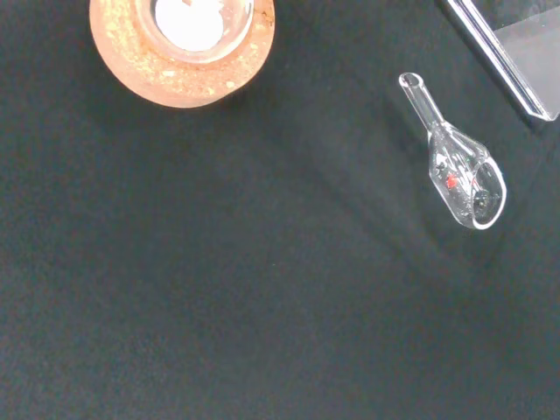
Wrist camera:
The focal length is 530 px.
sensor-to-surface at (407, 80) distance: 12.1 inches
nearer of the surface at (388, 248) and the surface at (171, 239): the surface at (171, 239)
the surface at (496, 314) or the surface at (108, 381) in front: the surface at (108, 381)
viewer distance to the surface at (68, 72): 9.3 inches
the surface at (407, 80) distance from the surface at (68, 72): 7.1 inches
